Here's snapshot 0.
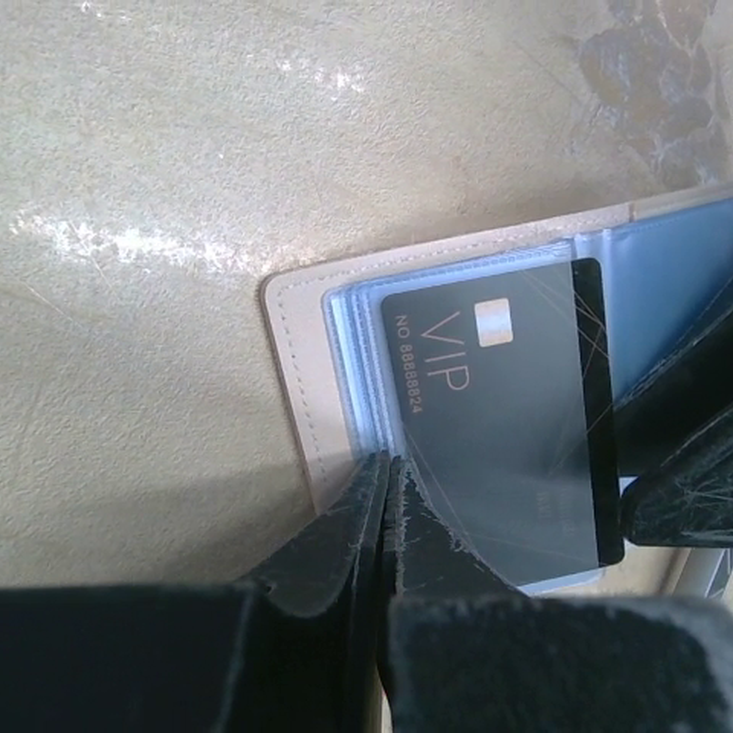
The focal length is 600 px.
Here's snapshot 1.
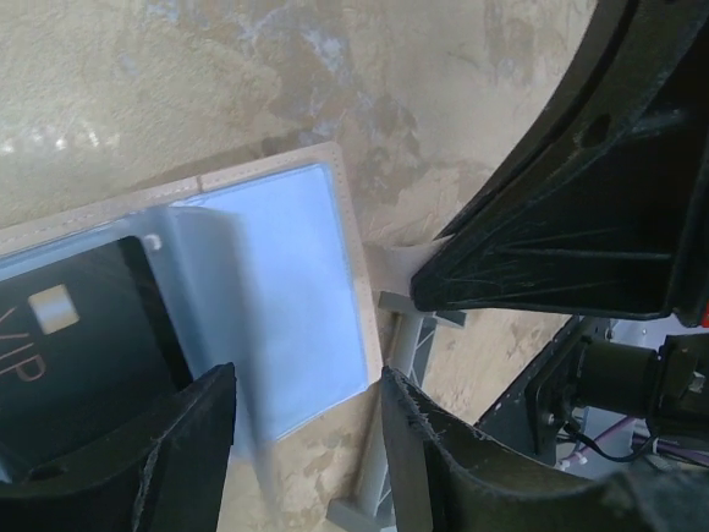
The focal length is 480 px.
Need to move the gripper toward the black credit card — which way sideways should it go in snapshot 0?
right
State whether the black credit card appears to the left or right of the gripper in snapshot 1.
left
